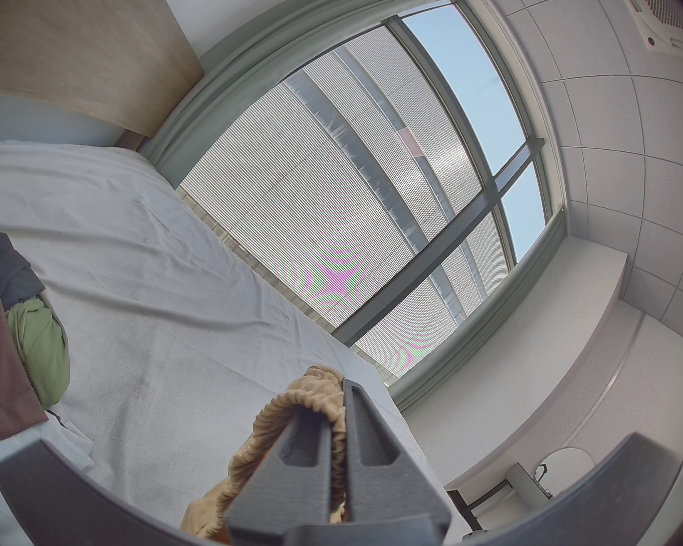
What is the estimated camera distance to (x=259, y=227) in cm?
108.6

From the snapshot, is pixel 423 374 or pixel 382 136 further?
pixel 423 374

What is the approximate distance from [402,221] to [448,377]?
1.452 metres

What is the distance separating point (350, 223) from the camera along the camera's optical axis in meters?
1.257

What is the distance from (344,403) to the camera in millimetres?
73

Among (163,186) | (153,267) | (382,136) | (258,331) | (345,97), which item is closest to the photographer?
(153,267)

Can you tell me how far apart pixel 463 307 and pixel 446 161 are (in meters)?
1.201

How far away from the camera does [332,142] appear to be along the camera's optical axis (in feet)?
3.477

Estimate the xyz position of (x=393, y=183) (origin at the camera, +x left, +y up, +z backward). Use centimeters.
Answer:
(-32.3, 55.4, -125.7)

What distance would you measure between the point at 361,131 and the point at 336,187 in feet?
1.186

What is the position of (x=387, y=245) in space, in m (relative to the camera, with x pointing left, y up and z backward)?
(-0.303, 0.181, -1.398)

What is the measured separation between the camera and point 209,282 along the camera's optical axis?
598 mm

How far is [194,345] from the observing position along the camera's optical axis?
38.0 centimetres

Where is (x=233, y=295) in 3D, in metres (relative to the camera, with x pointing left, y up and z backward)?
(0.363, -0.076, -0.677)

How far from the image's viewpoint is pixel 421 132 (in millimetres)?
1194

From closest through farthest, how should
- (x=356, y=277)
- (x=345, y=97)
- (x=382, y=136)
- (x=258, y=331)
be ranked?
1. (x=258, y=331)
2. (x=345, y=97)
3. (x=382, y=136)
4. (x=356, y=277)

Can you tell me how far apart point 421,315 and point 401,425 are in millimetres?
814

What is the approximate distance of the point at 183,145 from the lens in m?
0.721

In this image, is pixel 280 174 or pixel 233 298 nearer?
pixel 233 298

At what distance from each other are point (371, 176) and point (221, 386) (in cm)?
122.7

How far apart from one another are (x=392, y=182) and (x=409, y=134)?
0.338m

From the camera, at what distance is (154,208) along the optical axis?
0.557m

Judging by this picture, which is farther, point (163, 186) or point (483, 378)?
point (483, 378)
